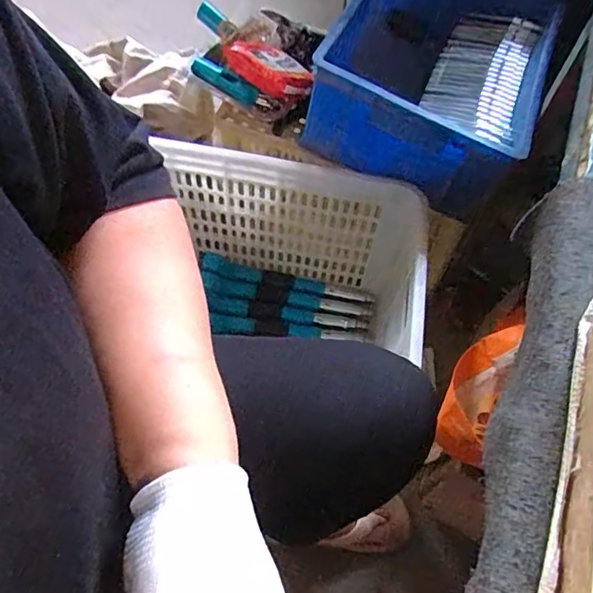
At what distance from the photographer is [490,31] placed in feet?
3.027

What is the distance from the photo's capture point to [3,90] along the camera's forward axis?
20.8 cm

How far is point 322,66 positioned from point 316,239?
299mm

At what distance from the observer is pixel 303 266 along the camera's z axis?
39.48 inches

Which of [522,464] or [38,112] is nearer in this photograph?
[38,112]

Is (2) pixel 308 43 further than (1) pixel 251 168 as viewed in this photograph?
Yes

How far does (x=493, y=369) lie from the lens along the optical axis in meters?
0.621

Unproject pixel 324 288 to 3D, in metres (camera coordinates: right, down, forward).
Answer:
(0.054, -0.013, 1.008)

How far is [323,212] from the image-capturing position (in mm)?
864

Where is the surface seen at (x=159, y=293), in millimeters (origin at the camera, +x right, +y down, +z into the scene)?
(-74, -1, 282)

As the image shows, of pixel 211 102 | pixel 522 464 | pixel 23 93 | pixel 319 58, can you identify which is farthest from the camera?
pixel 211 102

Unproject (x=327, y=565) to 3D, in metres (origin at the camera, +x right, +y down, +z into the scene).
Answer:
(0.050, 0.430, 0.790)

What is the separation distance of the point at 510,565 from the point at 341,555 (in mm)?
613

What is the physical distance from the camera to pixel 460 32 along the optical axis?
0.942 meters

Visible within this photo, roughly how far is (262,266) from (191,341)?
0.748 meters

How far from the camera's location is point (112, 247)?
0.280 metres

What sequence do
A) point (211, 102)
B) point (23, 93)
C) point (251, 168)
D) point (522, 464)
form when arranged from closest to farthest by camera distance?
point (23, 93), point (522, 464), point (251, 168), point (211, 102)

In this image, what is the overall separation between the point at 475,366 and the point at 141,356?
1.582ft

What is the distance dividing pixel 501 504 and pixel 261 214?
703mm

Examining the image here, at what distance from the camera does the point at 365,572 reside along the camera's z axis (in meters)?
0.772

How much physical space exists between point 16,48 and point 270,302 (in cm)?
81.8

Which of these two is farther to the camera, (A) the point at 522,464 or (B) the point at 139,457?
(A) the point at 522,464

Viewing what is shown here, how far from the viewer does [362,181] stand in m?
0.788
